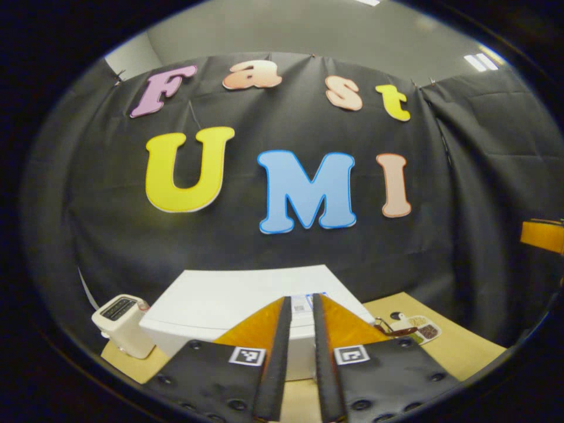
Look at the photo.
> closer one? the surface at [386, 151] / the surface at [164, 120]
Reply in plain English.
Depth-wise, of the surface at [386, 151] and the surface at [164, 120], the nearer is the surface at [164, 120].
> Tell me the distance from the viewpoint to the surface at [315, 195]. Measure in inches. Reply in plain English.
The depth at the surface at [315, 195] is 25.8 inches.
> How far away does the surface at [282, 166] sit from the point where this was shot? Measure in inches. Reply in plain English.
In this image, the depth of the surface at [282, 166] is roughly 25.2 inches.
